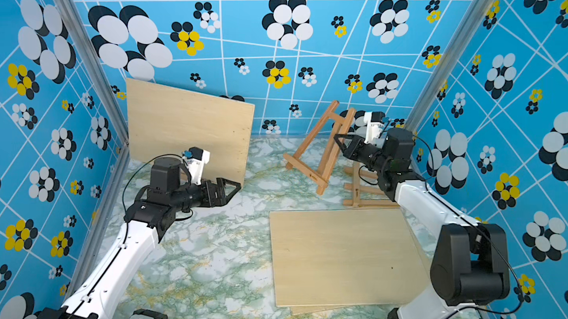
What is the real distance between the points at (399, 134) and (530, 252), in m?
0.443
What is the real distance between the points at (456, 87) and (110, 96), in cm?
121.0
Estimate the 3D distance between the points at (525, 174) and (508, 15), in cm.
42.4
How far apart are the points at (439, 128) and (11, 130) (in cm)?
131.1
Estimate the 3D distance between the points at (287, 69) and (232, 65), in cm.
19.5
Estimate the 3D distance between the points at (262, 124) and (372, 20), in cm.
53.9
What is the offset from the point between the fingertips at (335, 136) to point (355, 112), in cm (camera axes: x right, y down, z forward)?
4.9, -6.9, -3.0
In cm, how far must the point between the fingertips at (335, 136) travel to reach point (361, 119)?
9.7
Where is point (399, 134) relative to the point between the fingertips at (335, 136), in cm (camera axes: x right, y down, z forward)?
9.8, 0.9, -18.0
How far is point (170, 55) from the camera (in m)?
0.994
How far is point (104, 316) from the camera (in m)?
0.419
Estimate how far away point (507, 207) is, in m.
0.782
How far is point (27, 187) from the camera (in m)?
0.731
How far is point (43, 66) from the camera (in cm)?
76.9
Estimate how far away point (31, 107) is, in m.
0.742
